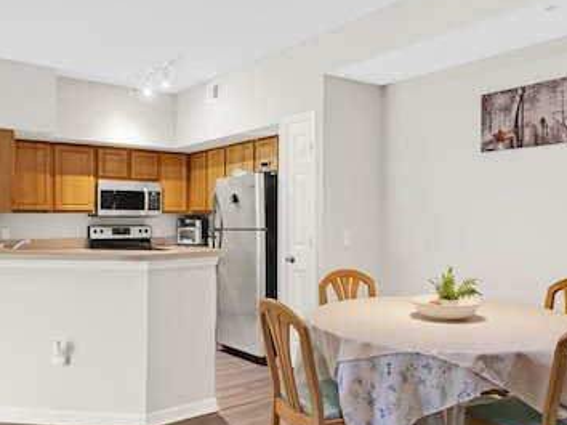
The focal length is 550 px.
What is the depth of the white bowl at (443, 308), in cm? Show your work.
Edges: (414, 308), (479, 308)
Actual size ≈ 31.7 cm
Size in the image = 479 - 414 = 65 px
Depth = focal length · actual size / size in the image = 550 · 31.7 / 65 = 268.2 cm
